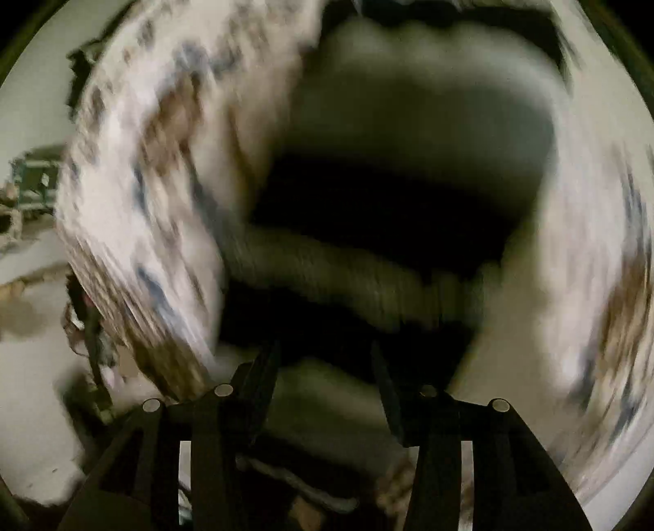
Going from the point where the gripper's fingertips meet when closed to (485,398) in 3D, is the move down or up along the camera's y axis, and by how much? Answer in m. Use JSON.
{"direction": "down", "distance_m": 0.024}

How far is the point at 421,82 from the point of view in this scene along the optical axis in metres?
0.077

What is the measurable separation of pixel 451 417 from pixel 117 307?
222 mm

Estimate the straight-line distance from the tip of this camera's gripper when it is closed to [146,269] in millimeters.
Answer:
123

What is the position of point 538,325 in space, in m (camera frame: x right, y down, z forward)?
(0.099, 0.023, 0.083)

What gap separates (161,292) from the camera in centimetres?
13.3

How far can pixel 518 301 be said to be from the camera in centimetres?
8.6

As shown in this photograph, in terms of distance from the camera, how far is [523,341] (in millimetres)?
86

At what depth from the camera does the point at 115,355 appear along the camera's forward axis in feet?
0.532

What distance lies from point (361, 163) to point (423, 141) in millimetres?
28

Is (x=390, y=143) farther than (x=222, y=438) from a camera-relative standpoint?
Yes

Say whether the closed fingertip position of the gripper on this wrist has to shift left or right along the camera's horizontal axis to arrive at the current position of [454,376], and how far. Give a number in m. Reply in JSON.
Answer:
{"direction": "right", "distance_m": 0.059}

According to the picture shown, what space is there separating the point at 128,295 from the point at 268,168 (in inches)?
5.57

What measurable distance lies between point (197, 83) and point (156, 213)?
3.15 inches

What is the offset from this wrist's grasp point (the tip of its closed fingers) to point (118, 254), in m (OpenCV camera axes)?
(-0.149, -0.053, 0.005)

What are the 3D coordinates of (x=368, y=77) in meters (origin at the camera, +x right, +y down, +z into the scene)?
(0.019, -0.086, 0.082)

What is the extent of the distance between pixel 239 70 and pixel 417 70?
0.087 metres

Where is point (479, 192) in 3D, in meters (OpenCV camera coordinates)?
(0.062, -0.034, 0.082)

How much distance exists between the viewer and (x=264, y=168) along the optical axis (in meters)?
0.101

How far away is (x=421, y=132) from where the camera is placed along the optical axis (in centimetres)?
8.3

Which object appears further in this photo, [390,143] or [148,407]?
[390,143]

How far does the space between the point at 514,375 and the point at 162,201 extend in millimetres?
207

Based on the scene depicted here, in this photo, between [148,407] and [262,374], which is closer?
[148,407]

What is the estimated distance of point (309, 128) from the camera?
9.3 cm

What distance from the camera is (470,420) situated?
0.202 feet
